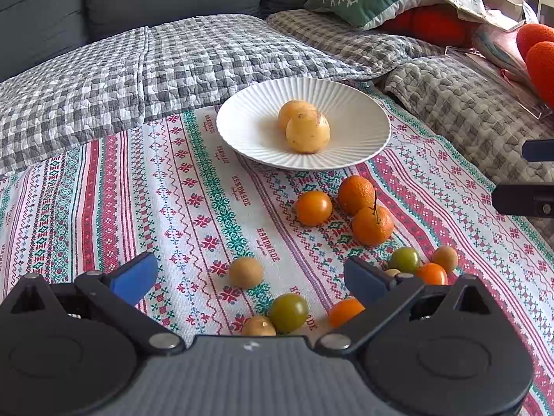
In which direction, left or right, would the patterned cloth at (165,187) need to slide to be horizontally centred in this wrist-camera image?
right
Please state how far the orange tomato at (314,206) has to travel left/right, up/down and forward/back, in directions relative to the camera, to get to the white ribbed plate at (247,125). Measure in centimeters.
6.3 left, 9.7 up and 10.1 forward
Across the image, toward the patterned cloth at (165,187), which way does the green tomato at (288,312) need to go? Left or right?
left
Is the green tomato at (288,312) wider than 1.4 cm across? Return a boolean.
True
